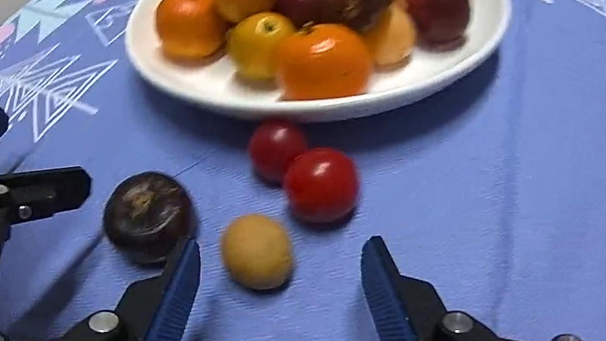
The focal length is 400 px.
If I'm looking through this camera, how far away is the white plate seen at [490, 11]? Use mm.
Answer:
The white plate seen at [490, 11] sits about 209 mm away.
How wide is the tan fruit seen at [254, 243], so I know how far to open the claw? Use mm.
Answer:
Around 26 mm across.
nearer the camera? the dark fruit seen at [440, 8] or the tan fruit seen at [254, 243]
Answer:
The tan fruit is nearer.
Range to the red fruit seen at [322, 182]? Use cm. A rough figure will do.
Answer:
It's 15 cm away.
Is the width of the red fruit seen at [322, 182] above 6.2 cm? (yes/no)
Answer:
No
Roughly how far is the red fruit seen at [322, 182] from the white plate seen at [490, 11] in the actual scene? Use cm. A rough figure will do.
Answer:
The distance is about 16 cm.
